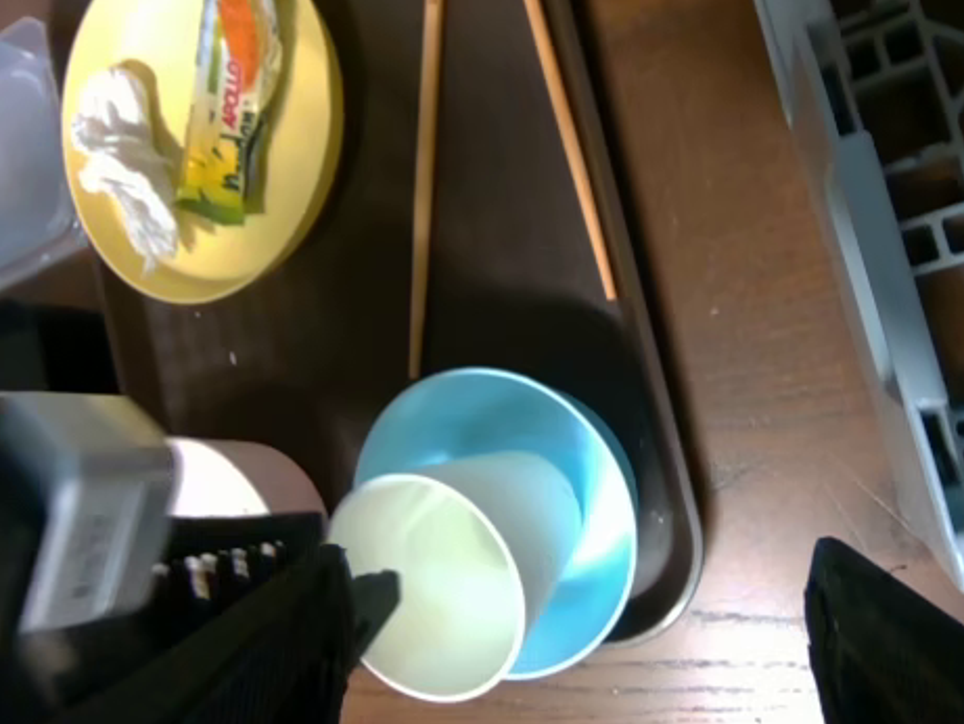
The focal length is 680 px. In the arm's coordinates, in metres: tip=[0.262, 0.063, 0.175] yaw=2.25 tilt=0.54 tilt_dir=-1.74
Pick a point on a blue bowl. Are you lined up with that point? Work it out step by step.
Blue bowl: at (477, 411)
Where the gripper would land: (741, 427)
Error right in the image ≈ -0.101 m
Error up in the image ≈ 0.005 m
Image right, in the arm's axes = (cos(yaw), sin(yaw)) = (cos(2.25), sin(2.25)) = (-0.628, 0.778)
Image up, in the arm's axes = (-sin(yaw), cos(yaw)) = (-0.778, -0.628)
Move = error right · image right + error up · image up = -0.101 · (-0.628, 0.778) + 0.005 · (-0.778, -0.628) = (0.060, -0.082) m
New position = tip + move = (0.262, 0.063) + (0.060, -0.082) = (0.322, -0.019) m
Length of the move = √(0.060² + (-0.082)²) = 0.102 m
Lined up (within 0.02 m)? 0.102 ≥ 0.02, so no
